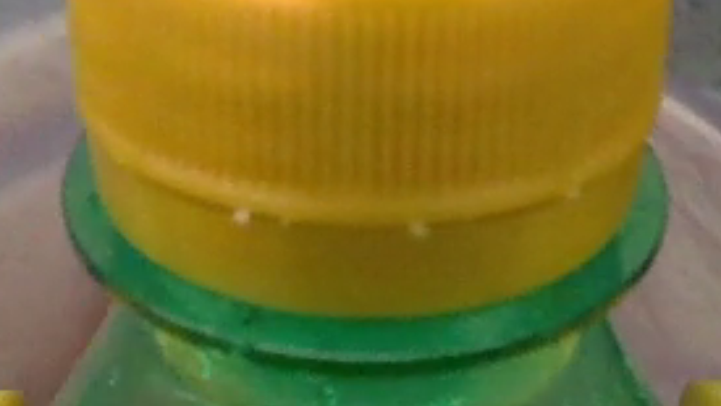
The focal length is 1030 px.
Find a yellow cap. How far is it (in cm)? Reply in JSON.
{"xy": [370, 22], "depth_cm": 5.9}
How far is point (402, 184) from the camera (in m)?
0.063
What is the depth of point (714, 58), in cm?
55.4
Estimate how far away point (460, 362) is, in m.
0.068
